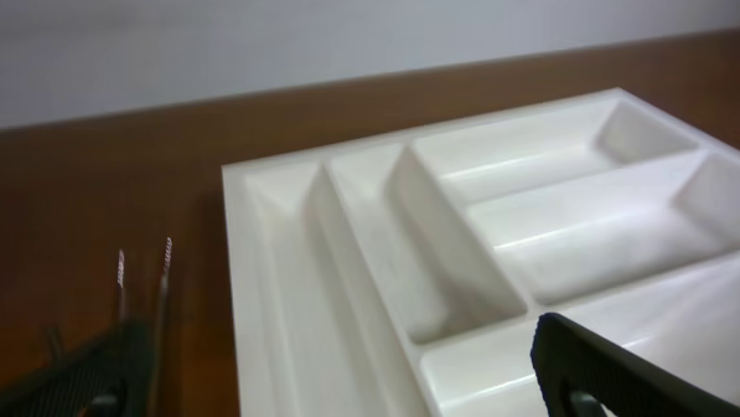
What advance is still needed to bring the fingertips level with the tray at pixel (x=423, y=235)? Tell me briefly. Approx. 9.2in.
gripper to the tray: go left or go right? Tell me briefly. right
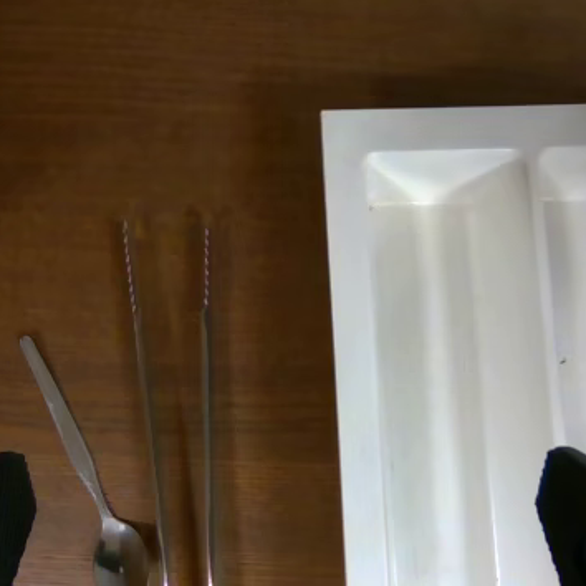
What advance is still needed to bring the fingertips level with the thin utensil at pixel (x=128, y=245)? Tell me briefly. Approx. 7.4in.
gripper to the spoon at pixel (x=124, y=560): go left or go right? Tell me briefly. left
